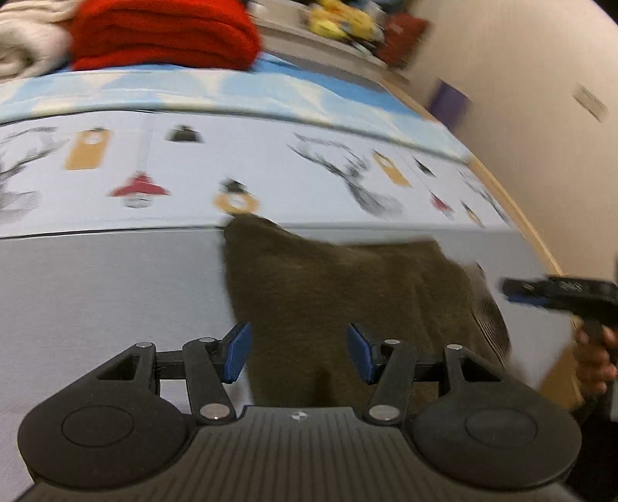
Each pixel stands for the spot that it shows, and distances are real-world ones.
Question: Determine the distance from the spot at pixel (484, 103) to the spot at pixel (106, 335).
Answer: The real-world distance between the spot at pixel (484, 103) and the spot at pixel (106, 335) is approximately 175.5 cm.

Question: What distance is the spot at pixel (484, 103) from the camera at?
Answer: In camera coordinates, the spot at pixel (484, 103) has a depth of 115.1 cm.

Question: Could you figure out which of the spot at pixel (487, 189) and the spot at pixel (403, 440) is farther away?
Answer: As for the spot at pixel (487, 189) and the spot at pixel (403, 440), the farther away is the spot at pixel (487, 189).

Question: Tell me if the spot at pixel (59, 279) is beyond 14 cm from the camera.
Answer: yes

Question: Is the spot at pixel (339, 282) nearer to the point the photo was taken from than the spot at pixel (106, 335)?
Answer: no

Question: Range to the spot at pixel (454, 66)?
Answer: The distance from the camera to the spot at pixel (454, 66) comes out to 124.1 cm.

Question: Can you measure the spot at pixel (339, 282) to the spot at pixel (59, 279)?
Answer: Straight-line distance, the spot at pixel (339, 282) to the spot at pixel (59, 279): 29.1 cm.

